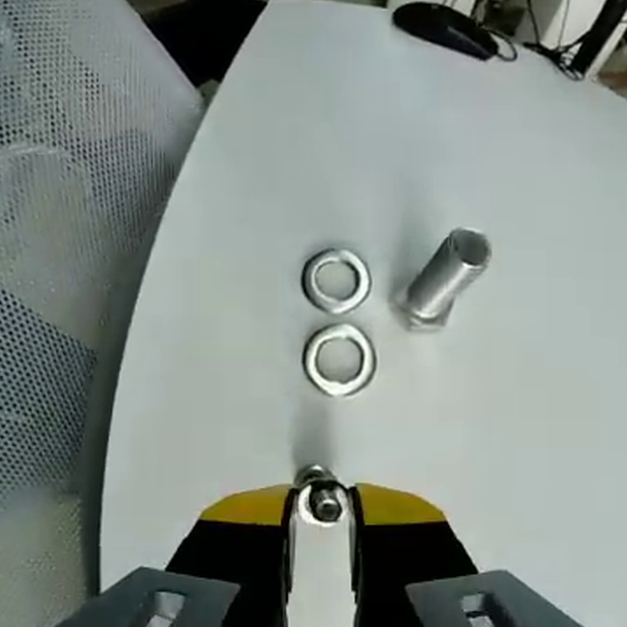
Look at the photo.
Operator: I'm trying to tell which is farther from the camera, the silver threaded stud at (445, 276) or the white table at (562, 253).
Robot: The white table.
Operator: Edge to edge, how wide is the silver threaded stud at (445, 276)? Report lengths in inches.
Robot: 0.7 in.
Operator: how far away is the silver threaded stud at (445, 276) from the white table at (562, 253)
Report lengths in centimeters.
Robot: 14.0 cm.
